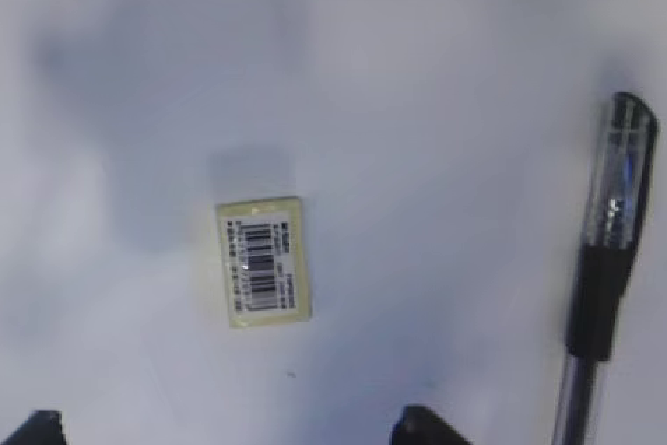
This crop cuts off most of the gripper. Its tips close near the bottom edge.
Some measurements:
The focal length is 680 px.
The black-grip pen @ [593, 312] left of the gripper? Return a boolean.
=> false
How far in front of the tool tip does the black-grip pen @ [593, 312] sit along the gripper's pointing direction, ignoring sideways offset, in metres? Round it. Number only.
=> 0.06
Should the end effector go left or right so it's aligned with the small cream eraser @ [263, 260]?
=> right
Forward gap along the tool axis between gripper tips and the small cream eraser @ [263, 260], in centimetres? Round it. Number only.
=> 8
